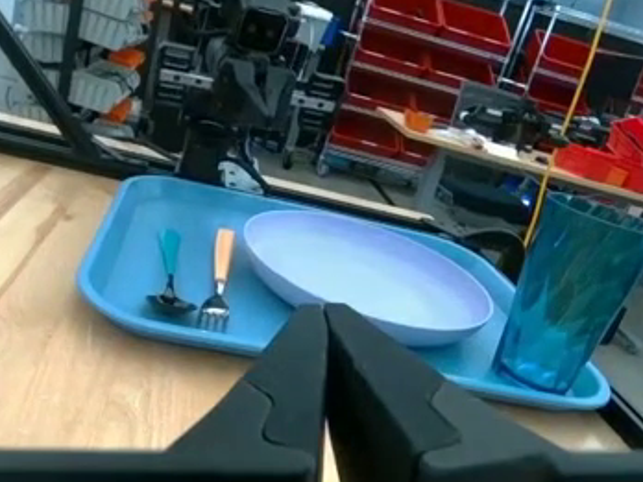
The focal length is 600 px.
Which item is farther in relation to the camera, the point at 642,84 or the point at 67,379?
the point at 642,84

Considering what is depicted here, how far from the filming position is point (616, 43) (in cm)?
474.5

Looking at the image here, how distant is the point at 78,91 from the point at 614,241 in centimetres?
262.6

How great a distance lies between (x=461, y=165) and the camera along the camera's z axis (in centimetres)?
336.1

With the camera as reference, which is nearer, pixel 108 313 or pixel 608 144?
pixel 108 313

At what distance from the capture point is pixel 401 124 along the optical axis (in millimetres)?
2644

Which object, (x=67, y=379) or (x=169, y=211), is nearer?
(x=67, y=379)

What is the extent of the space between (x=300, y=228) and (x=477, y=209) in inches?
111.06

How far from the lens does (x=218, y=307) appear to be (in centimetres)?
46.8

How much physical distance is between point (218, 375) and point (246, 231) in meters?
0.189

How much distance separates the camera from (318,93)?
578mm

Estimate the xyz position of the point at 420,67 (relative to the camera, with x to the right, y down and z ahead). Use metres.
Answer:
(0.622, -1.113, 3.845)

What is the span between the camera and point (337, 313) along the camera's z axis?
0.098 metres

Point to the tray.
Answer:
(111, 289)

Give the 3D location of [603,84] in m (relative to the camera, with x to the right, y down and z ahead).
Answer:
(1.648, -0.929, 3.636)

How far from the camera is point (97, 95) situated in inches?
105.16

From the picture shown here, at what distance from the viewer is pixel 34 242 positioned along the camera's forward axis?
1.598ft

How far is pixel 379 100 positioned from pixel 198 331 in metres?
3.694
